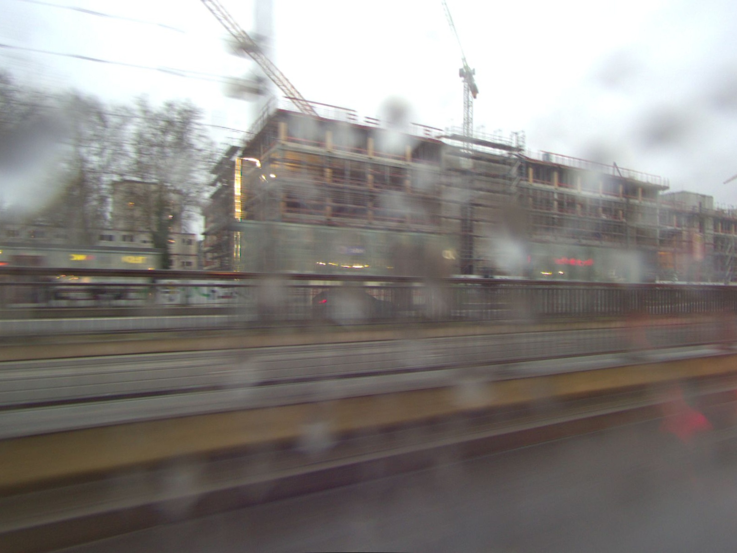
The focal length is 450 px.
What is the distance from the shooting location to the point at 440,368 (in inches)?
459

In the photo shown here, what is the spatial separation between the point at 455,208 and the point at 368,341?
51979 mm

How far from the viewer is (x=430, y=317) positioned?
13143 millimetres

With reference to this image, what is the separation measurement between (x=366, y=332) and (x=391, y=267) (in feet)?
12.9

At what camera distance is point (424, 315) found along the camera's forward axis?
510 inches

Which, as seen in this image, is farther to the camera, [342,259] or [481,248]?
[481,248]

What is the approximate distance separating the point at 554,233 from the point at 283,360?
68381mm

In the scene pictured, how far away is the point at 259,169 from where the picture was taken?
11.1 metres

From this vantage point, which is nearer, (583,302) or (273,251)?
(583,302)

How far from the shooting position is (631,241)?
60.4 feet

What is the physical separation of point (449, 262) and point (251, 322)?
7073 mm

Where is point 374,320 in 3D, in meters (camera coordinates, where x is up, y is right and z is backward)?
(-1.24, 0.17, -13.15)

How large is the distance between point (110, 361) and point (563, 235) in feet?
237

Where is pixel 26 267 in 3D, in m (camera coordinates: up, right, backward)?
(0.37, -15.28, -19.95)

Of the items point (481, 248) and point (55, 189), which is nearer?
point (55, 189)

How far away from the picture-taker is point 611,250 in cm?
1960

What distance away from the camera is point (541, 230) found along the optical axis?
68.9 m

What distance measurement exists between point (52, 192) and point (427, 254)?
33.9 meters

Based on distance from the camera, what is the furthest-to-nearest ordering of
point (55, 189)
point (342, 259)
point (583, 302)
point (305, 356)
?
point (55, 189) > point (342, 259) > point (305, 356) > point (583, 302)

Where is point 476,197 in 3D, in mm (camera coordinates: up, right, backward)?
(10354, 14748, -62256)

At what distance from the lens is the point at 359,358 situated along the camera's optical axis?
10.5m

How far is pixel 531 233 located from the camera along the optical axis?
67382 millimetres

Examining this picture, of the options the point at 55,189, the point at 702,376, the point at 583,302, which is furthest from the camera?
the point at 55,189
